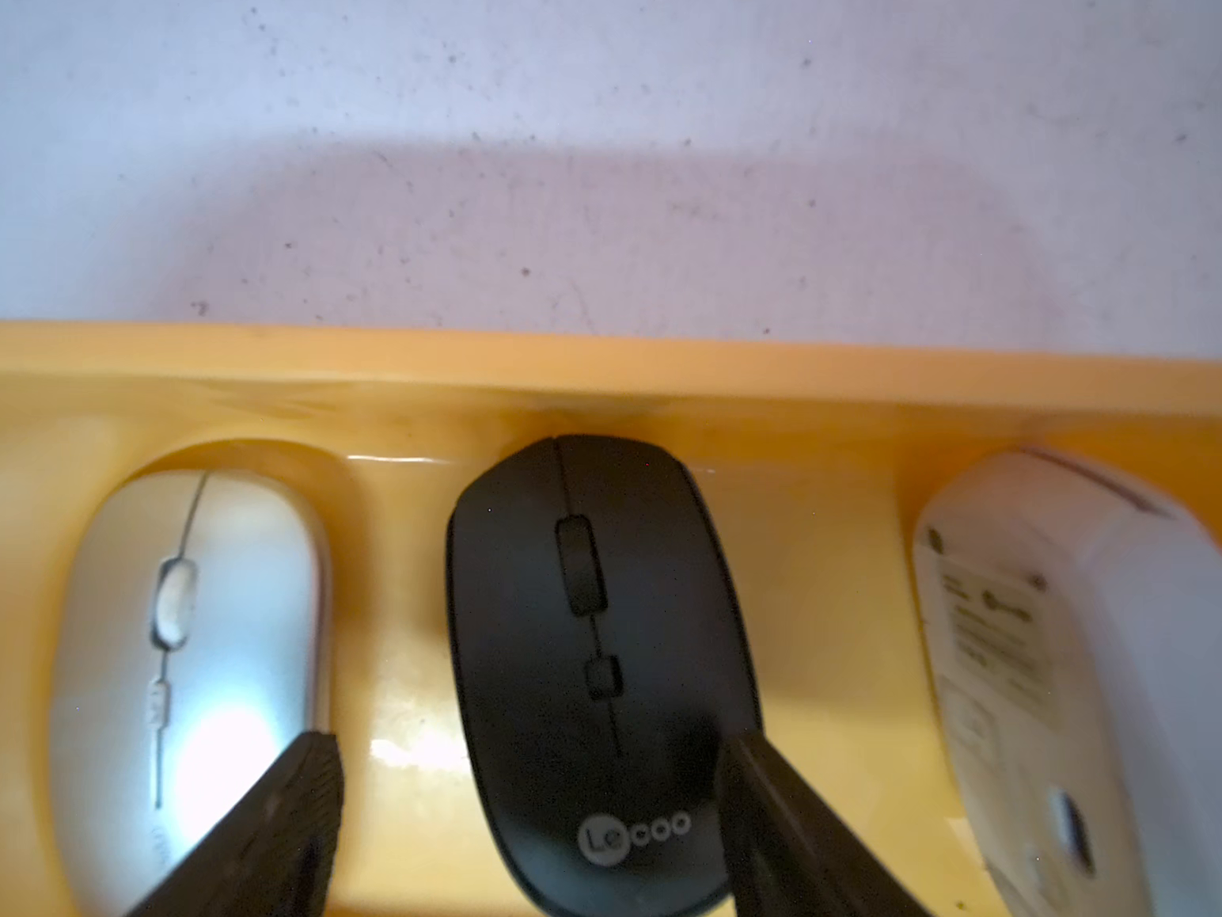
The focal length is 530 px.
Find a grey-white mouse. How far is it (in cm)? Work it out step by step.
Location: (191, 645)
Opposite edges: (53, 700), (326, 703)
Size in the image = sqrt((326 - 53)**2 + (703 - 700)**2) = 273 px
Real size ~ 5.6 cm
Depth = focal length * real size / size in the image = 530 * 5.6 / 273 = 10.9 cm
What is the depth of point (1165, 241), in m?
0.12
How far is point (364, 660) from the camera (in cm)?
12.9
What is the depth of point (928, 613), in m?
0.12
